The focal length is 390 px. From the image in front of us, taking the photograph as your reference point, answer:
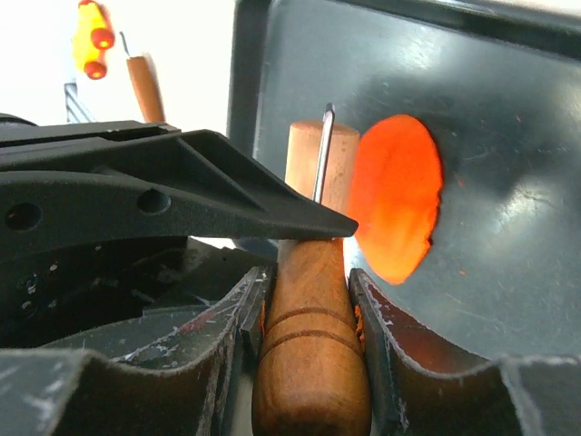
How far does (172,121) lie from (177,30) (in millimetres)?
102

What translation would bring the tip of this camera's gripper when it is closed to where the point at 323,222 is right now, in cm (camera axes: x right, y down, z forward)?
(0.5, -2.0, 0.7)

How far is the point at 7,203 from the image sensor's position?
0.313 ft

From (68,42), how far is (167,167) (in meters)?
0.718

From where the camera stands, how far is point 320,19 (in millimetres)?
275

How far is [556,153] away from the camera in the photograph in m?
0.182

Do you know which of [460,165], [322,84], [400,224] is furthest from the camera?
[322,84]

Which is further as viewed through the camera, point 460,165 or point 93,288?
point 460,165

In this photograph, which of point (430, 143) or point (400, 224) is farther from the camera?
point (400, 224)

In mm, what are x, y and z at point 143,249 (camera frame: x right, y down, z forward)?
(-60, 13, 165)

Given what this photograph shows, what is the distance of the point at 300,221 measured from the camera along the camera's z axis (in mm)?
150

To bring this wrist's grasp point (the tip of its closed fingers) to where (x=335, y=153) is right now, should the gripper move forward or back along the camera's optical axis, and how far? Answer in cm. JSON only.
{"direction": "forward", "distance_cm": 3.0}

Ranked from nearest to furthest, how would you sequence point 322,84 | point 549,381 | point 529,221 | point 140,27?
1. point 549,381
2. point 529,221
3. point 322,84
4. point 140,27

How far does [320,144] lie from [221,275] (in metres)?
0.070

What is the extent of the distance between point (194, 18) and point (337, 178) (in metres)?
0.295

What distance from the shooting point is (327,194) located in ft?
0.619

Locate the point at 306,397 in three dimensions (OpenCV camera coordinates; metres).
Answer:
(0.003, 0.035, 0.075)

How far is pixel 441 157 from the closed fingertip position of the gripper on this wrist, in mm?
129

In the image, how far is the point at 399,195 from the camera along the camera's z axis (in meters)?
0.253

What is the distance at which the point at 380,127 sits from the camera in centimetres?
25.5

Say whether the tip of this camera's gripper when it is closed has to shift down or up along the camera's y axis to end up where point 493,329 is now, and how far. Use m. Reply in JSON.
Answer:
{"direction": "down", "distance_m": 0.046}

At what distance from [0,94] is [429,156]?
765 mm

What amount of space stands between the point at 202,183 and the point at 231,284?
0.042 m

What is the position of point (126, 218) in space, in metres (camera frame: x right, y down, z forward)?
(-0.048, 0.000, 0.119)

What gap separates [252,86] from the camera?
0.336m

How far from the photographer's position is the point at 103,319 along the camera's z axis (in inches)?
5.50
